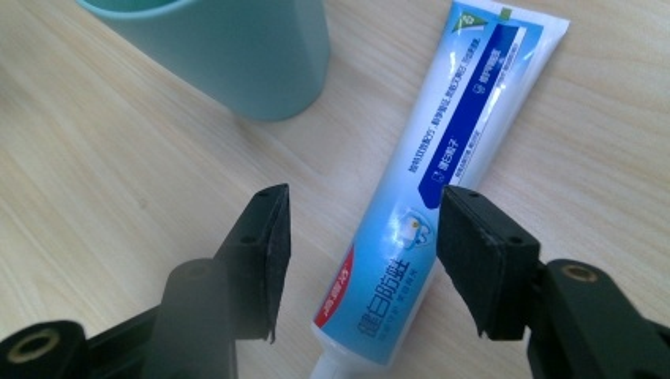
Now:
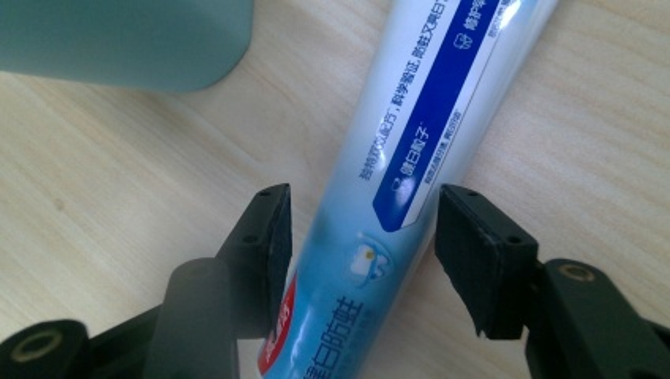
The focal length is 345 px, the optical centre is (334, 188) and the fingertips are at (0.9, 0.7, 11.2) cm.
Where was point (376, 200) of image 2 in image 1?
[420, 186]
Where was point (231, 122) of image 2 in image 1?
[301, 145]
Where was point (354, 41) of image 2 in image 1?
[400, 94]
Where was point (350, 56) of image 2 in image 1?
[396, 103]
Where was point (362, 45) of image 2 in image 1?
[405, 97]
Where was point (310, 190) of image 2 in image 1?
[359, 198]
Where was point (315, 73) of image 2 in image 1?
[369, 113]
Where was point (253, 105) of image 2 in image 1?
[320, 133]
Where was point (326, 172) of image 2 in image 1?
[375, 181]
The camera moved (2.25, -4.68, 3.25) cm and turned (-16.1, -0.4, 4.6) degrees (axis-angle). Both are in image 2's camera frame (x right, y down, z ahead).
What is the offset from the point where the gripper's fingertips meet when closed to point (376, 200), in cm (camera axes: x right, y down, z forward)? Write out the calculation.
Match in image 1: (420, 186)
Lens distortion: small
Without the rotation = (420, 186) rotated by (16.1, 0.4, -4.6) degrees = (422, 79)
Parallax in y = 79 - 200 = -121 px
Pixels from centre = 79 - 188 = -109 px
Depth = (focal length · move down - pixels from centre · move ahead) / parallax = (345 · (-4.68) - (-109) · 3.25) / (-121) = (-1614.6 - (-354.25)) / (-121) = -1260.35 / (-121) = 10.4 cm
Right of the camera = (x - centre x) · depth / focal length = (376 - 334) · 10.4 / 345 = 1.3 cm
Down from the camera = (y - centre y) · depth / focal length = (200 - 188) · 10.4 / 345 = 0.4 cm
Offset = (right, down, depth) - fingertips = (1.3, 0.4, 10.4) - (0.9, 0.7, 11.2) = (0.4, -0.3, -0.8) cm
Between the fingers? yes
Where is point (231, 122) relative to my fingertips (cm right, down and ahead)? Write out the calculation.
Match in image 1: (301, 145)
Lens distortion: small
Without the rotation = (301, 145) rotated by (16.1, 0.4, -4.6) degrees = (293, 43)
Parallax in y = 43 - 122 = -79 px
Pixels from centre = 43 - 188 = -145 px
Depth = (focal length · move down - pixels from centre · move ahead) / parallax = (345 · (-4.68) - (-145) · 3.25) / (-79) = (-1614.6 - (-471.25)) / (-79) = -1143.35 / (-79) = 14.5 cm
Right of the camera = (x - centre x) · depth / focal length = (231 - 334) · 14.5 / 345 = -4.3 cm
Down from the camera = (y - centre y) · depth / focal length = (122 - 188) · 14.5 / 345 = -2.8 cm
Offset = (right, down, depth) - fingertips = (-4.3, -2.8, 14.5) - (0.9, 0.7, 11.2) = (-5.2, -3.5, 3.3) cm
Between the fingers? no
